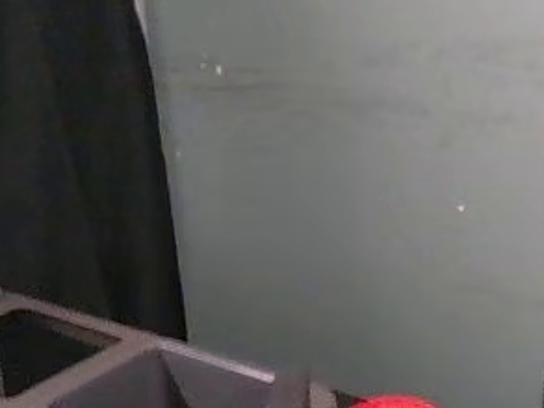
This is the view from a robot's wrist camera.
Estimate the extra distance from the camera to pixel (71, 197) compared with pixel (509, 203). A rough figure will do. -> 268 mm, approximately.
Estimate the extra distance from the camera to pixel (2, 95) compared with pixel (522, 301). A rough figure will do. -> 152 mm, approximately.
Estimate the extra distance from the camera to pixel (177, 201) compared with pixel (426, 395). A rough figure will do. -> 157 mm, approximately.
How long would a straight line from pixel (71, 197) to pixel (426, 395) be? A rough figure will do. -> roughly 506 mm
